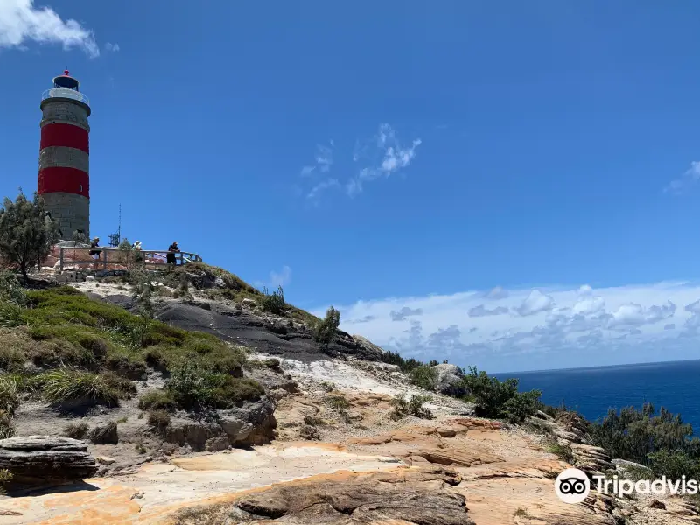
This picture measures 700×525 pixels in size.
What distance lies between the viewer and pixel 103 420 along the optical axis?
36.6 ft

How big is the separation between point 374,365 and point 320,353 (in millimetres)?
3056

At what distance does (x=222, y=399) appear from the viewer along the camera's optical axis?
43.0 feet

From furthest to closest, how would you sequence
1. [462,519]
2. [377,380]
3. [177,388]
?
1. [377,380]
2. [177,388]
3. [462,519]

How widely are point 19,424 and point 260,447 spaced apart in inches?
202

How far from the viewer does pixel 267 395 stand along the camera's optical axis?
1458 centimetres

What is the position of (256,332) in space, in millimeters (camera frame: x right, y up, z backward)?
(-4882, -3708, -26516)

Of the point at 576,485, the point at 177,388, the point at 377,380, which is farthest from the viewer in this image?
the point at 377,380

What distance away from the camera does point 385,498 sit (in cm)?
725

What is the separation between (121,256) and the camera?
34.0m

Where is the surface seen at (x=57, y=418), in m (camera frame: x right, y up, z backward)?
(-6.12, -3.27, -10.64)

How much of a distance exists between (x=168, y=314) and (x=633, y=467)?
816 inches

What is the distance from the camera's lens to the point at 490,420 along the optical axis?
16.5 meters

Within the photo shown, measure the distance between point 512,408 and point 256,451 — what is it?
9569 millimetres

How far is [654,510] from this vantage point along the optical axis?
9903 mm

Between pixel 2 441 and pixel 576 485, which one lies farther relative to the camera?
pixel 576 485

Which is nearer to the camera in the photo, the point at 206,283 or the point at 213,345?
the point at 213,345

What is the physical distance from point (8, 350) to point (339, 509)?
957 centimetres

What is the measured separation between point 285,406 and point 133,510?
9.46m

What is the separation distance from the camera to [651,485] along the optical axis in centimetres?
1226

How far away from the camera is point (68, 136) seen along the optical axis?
44.9m

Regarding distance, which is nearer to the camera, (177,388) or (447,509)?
(447,509)

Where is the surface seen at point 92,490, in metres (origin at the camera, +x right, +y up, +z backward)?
(-4.05, -3.59, -7.99)
